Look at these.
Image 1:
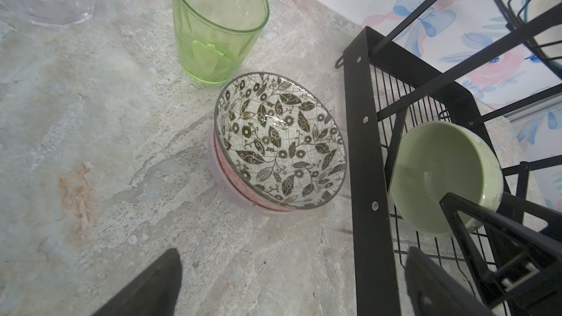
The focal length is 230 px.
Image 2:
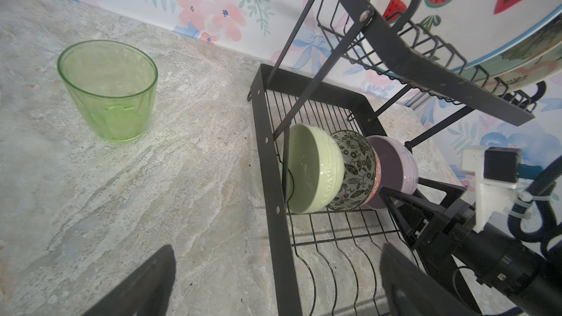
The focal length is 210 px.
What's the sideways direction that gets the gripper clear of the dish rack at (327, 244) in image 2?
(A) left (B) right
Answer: A
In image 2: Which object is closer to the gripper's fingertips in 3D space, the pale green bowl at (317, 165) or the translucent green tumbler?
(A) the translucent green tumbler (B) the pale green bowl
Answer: B
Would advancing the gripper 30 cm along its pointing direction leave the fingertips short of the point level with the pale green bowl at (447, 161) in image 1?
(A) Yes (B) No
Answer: B
